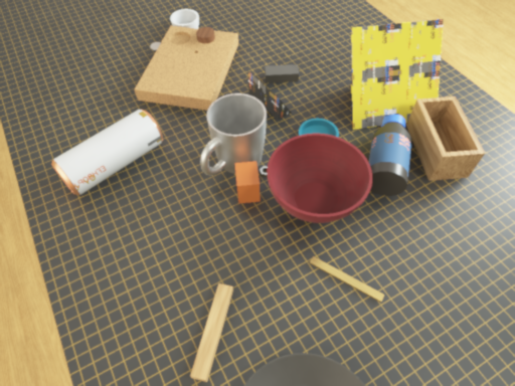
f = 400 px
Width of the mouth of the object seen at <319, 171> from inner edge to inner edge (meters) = 0.113
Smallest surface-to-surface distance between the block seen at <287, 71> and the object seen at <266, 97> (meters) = 0.010
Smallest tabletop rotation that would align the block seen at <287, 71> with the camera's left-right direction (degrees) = 3
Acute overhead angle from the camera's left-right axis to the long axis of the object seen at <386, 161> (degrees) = 74
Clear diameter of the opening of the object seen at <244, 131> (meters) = 0.067
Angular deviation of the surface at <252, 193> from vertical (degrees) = 0
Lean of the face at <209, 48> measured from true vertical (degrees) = 89
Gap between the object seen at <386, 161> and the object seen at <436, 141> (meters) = 0.015
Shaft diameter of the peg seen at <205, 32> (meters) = 0.030
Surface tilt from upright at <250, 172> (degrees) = 90
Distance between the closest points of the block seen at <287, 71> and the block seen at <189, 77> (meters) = 0.061
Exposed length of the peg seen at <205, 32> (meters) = 0.011
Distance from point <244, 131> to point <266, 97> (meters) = 0.069
